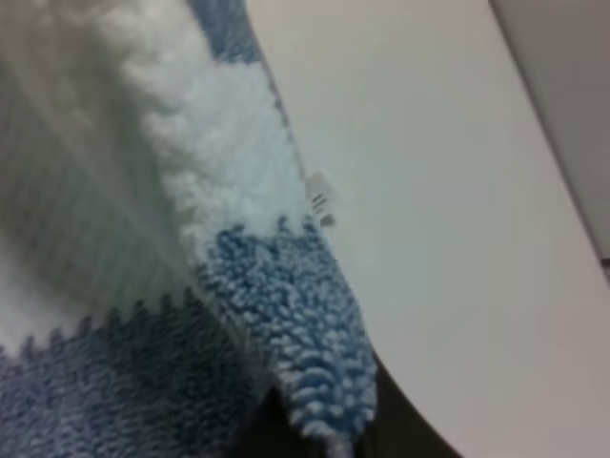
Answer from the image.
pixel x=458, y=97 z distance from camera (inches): 13.2
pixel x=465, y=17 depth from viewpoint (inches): 13.9
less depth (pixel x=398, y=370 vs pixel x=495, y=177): pixel x=398, y=370
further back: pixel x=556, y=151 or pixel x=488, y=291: pixel x=556, y=151
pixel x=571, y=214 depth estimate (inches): 14.4
